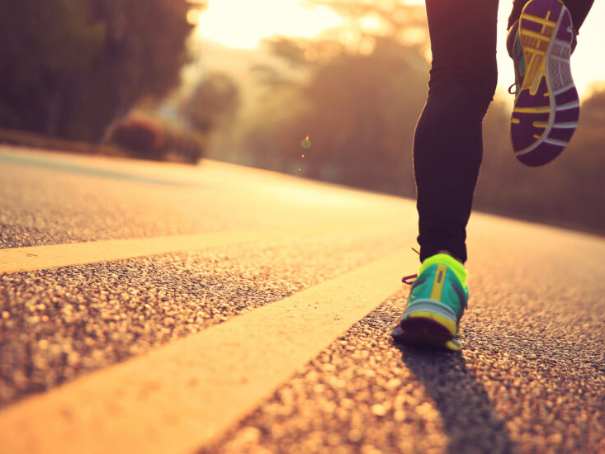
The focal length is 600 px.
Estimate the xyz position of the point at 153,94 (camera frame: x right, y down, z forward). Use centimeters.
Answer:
(-788, -702, 3145)

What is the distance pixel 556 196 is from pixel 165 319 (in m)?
45.7

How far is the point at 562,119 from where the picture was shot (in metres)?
1.71

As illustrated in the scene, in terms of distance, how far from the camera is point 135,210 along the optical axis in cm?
385

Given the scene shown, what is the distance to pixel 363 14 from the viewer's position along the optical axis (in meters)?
50.1

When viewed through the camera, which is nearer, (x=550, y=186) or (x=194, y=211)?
(x=194, y=211)

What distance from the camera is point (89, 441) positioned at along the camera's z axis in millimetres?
743

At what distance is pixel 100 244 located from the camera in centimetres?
220

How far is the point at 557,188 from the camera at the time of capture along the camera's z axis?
43.3 metres

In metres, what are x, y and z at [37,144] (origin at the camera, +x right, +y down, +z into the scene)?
(-6.59, -2.04, 14.72)

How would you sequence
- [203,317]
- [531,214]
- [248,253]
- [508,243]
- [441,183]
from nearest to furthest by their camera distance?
[203,317] < [441,183] < [248,253] < [508,243] < [531,214]

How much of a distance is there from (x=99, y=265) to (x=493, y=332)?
1.20 m

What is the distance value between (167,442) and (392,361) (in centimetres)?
64

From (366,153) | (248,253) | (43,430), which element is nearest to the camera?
(43,430)

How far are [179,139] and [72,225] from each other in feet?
84.6

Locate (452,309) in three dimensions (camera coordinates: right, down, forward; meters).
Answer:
(0.36, 0.20, 1.46)

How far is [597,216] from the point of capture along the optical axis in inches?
1651

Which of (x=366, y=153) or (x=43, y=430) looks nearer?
(x=43, y=430)

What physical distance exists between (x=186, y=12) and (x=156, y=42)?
8.22 ft

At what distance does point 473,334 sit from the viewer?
174 centimetres

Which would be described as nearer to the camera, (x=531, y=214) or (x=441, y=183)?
(x=441, y=183)

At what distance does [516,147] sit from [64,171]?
6.26 m

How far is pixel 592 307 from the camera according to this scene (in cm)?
291
